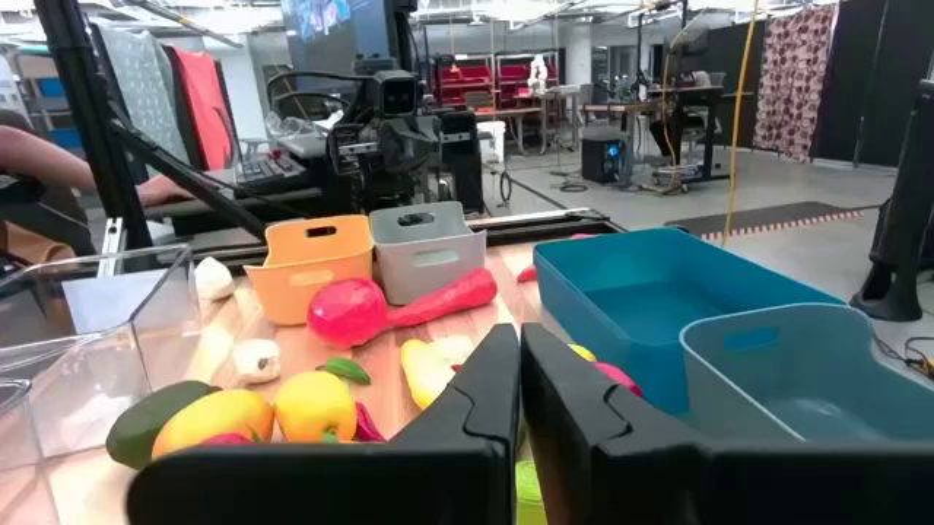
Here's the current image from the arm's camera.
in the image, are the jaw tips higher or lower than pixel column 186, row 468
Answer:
higher
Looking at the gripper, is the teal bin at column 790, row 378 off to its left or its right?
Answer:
right
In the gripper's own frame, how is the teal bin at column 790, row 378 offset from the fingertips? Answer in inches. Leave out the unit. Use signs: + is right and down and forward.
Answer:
(8.9, 5.8, 8.2)
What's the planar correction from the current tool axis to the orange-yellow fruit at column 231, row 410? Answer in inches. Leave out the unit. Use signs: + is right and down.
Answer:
(-6.4, 5.3)
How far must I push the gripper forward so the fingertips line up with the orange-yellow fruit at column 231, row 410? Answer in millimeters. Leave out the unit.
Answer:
150
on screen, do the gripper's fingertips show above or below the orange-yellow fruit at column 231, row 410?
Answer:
above
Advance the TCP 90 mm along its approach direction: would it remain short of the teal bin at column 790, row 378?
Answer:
yes
